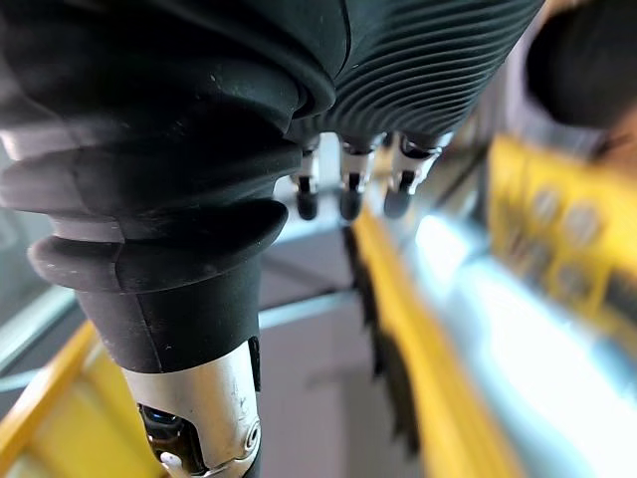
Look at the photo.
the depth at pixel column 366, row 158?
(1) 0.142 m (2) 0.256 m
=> (1) 0.142 m
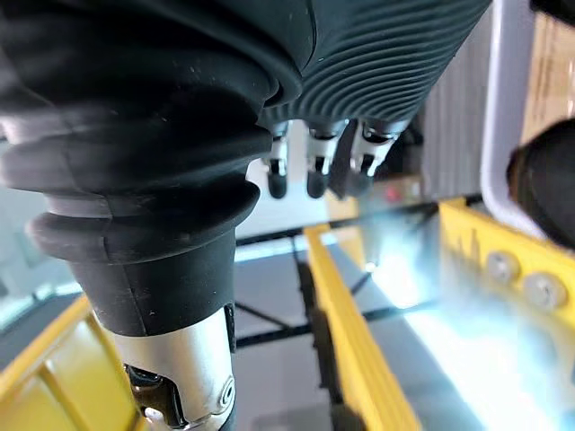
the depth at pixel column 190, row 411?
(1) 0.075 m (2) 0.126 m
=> (1) 0.075 m
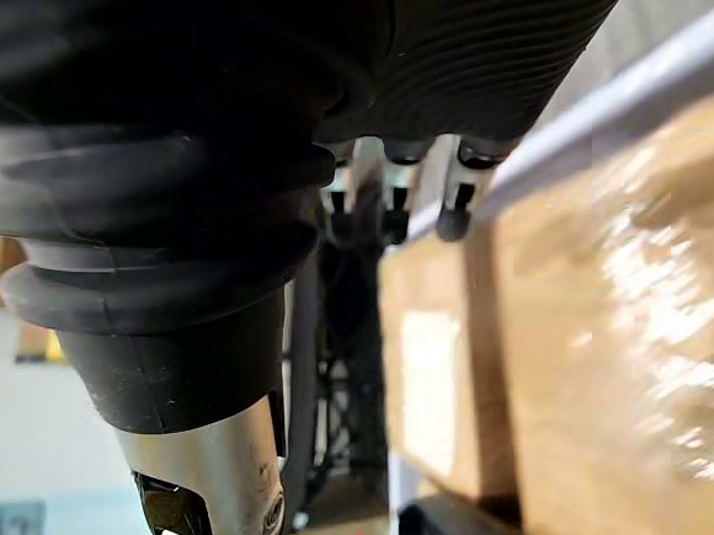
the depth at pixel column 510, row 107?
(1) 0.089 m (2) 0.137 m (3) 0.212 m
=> (1) 0.089 m
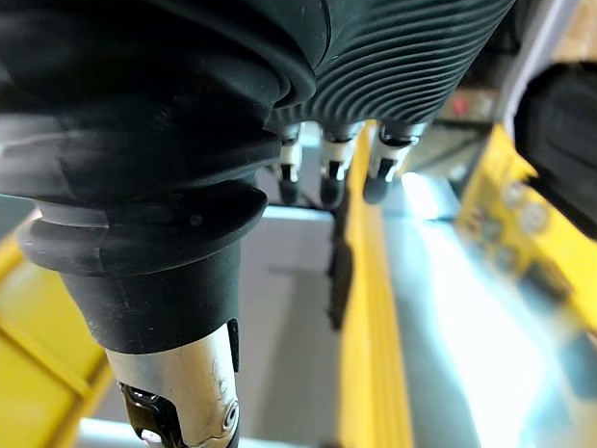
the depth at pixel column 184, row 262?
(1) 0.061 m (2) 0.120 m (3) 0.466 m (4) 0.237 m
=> (1) 0.061 m
